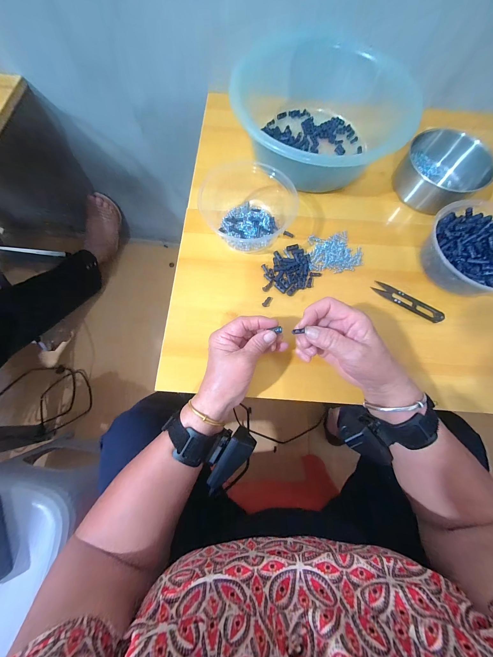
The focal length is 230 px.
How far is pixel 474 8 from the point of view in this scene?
1.069ft

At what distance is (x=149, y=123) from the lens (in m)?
0.52

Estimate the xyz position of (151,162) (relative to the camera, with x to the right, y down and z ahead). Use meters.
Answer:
(-0.252, -0.439, 0.601)

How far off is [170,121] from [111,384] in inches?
29.71

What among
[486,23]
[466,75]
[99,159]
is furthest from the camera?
[99,159]

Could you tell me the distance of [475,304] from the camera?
0.31 m

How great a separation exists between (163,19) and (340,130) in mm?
349

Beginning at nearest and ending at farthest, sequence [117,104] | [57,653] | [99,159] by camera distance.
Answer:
1. [57,653]
2. [117,104]
3. [99,159]

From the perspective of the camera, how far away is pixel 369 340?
219mm

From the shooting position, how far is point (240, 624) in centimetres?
15.3

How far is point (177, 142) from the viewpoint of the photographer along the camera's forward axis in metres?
0.55

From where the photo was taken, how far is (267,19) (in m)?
0.37

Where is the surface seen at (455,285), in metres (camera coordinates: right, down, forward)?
(0.279, -0.058, 0.303)

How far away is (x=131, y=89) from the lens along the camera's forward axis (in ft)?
1.53

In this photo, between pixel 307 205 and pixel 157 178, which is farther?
pixel 157 178

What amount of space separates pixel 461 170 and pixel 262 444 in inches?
30.26

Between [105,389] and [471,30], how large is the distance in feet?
3.66

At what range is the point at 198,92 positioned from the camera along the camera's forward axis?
467 mm

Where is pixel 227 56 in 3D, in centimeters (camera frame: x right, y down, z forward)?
(-3.5, -49.0, 40.8)

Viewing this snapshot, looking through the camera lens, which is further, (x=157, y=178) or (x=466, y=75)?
(x=157, y=178)

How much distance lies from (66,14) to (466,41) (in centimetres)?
65.1

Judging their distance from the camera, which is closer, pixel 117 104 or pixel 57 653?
pixel 57 653

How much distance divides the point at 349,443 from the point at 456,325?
225 mm
